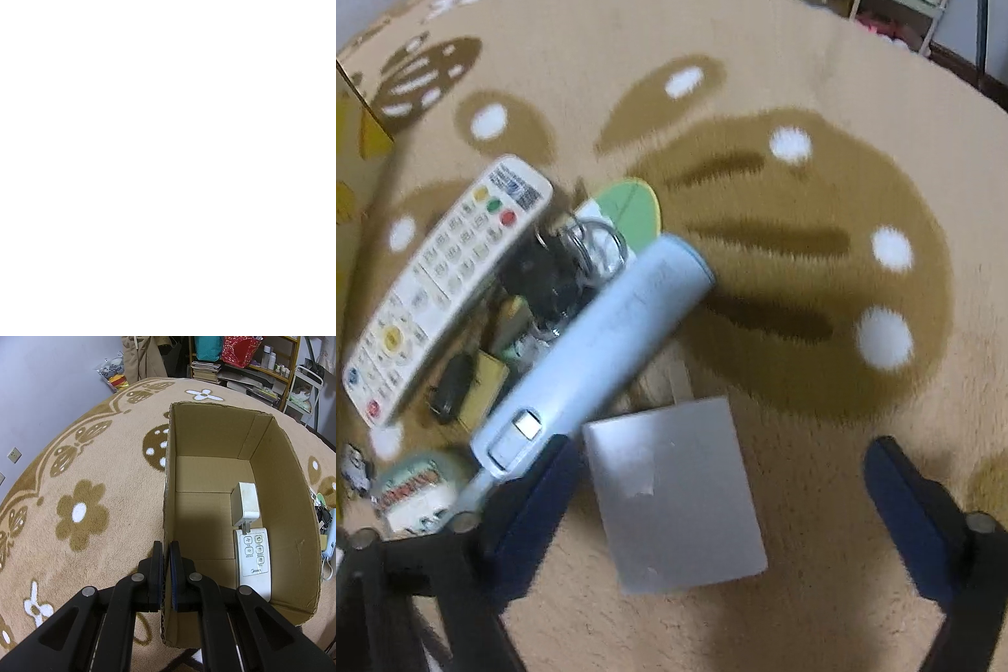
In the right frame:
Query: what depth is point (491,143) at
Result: About 19.3 cm
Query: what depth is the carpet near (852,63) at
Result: About 20.6 cm
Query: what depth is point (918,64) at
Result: About 21.3 cm
